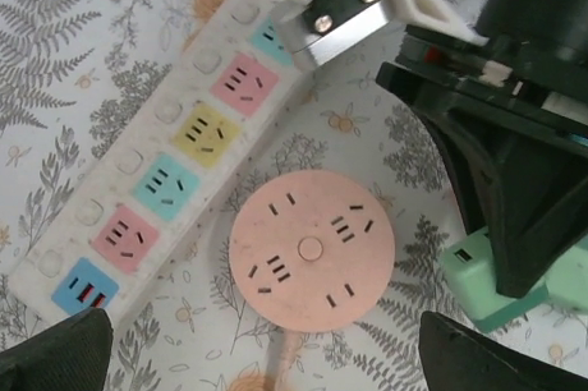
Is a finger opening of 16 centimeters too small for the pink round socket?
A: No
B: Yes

A

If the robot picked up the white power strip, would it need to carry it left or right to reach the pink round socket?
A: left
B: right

B

